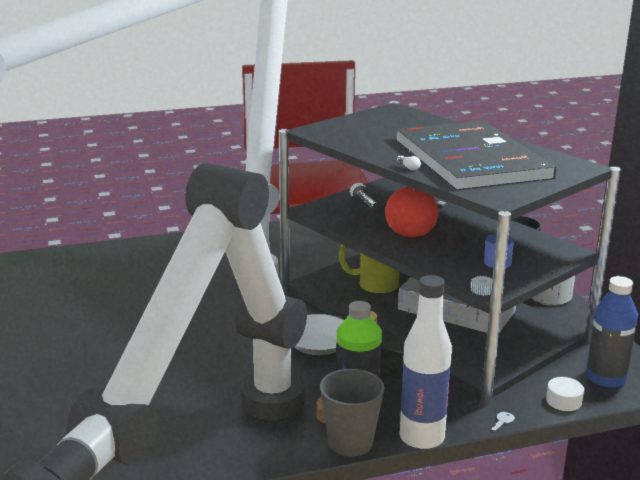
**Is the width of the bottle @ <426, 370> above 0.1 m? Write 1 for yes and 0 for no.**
0

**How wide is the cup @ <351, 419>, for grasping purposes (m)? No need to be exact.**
0.07 m

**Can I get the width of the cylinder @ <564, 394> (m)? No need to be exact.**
0.05 m

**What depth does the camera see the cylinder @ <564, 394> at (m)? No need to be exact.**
1.26 m

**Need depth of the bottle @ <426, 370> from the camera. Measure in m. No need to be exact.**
1.14 m

